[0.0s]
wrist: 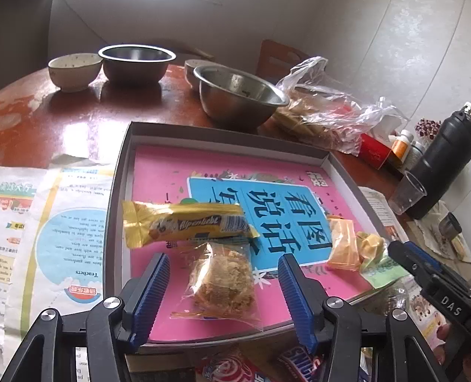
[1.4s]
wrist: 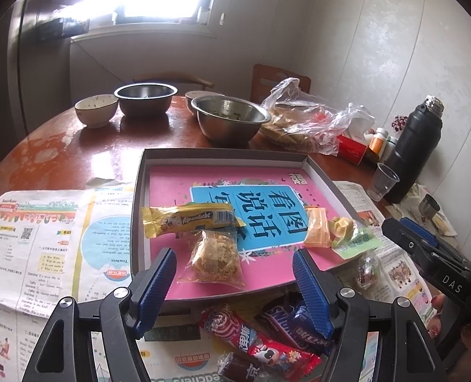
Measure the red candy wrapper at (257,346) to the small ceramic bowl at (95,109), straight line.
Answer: 49.1 centimetres
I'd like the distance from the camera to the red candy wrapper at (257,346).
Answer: 13.9 centimetres
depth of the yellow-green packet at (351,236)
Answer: 24.8 centimetres
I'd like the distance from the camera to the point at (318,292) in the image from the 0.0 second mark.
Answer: 8.2 centimetres
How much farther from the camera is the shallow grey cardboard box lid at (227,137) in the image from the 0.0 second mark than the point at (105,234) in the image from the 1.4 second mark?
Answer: 8.4 centimetres
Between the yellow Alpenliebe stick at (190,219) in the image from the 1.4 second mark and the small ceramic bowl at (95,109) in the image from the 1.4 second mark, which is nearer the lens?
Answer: the yellow Alpenliebe stick
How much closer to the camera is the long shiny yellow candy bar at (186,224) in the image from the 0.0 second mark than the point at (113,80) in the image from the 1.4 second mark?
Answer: 81.5 centimetres
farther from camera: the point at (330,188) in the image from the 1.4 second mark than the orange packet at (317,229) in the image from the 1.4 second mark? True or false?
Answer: true
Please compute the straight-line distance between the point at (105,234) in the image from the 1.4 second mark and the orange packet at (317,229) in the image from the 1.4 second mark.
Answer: 26.5 centimetres
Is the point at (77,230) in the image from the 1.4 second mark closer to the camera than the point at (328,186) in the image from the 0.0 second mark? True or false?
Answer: true
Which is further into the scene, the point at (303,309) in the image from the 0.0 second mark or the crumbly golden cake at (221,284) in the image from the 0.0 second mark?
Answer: the crumbly golden cake at (221,284) in the image from the 0.0 second mark
